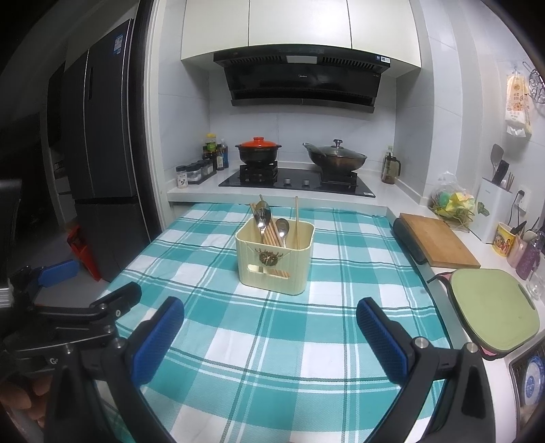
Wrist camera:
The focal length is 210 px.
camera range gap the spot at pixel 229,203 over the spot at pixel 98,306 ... 81.6 centimetres
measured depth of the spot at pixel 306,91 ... 99.8 centimetres
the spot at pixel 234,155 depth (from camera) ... 137.7 centimetres
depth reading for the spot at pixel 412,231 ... 55.9 centimetres
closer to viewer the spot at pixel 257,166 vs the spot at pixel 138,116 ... The spot at pixel 138,116
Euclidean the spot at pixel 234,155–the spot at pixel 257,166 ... 39.5 centimetres
